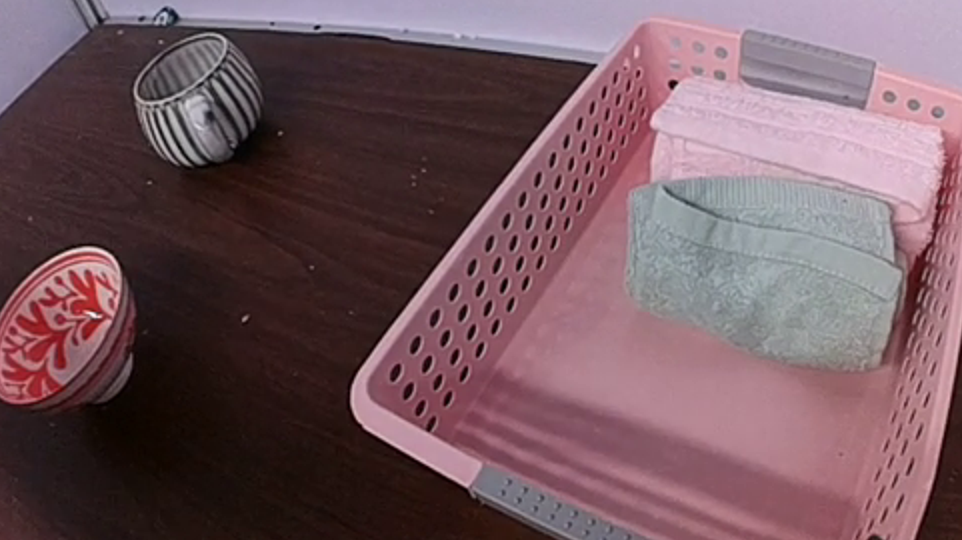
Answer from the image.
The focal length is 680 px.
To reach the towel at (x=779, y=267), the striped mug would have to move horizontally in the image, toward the right.
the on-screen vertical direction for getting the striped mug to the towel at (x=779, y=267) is down
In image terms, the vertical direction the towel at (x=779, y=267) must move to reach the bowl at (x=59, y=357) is down.
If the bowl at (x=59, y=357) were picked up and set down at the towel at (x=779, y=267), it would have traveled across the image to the right.
